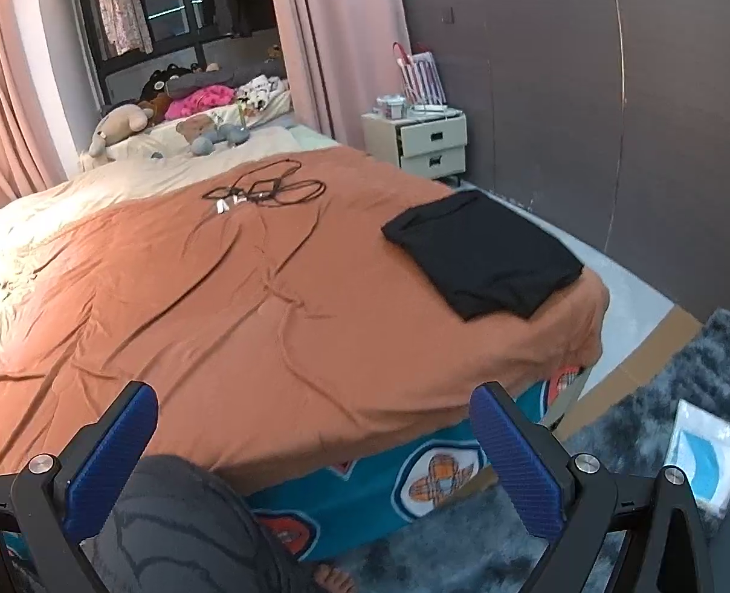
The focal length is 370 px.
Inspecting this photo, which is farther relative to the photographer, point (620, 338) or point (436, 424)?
point (620, 338)

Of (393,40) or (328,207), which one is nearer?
(328,207)

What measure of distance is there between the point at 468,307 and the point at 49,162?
167.1cm

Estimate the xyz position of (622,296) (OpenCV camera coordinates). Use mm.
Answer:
(797, 12, 976)

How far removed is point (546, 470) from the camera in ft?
0.244

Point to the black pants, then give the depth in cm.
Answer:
[485,255], 47.3 cm

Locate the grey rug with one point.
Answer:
[630,431]

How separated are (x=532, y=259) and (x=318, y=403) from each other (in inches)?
12.69

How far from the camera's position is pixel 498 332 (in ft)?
1.314

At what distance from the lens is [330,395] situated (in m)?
0.352

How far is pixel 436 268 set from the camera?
46.5cm

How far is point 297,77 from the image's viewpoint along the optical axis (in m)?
1.326

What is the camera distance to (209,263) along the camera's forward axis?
0.555 meters

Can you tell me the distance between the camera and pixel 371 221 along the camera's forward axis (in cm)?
61.8

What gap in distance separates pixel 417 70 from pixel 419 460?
1.514 metres

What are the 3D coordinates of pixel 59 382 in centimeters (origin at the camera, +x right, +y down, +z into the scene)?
(-38.3, 11.9, 36.1)

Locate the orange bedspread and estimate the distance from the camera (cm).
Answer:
[208,303], 47.7 cm

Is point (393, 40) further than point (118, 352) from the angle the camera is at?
Yes

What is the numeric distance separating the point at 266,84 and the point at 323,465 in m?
1.534

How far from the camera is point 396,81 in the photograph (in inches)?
57.39
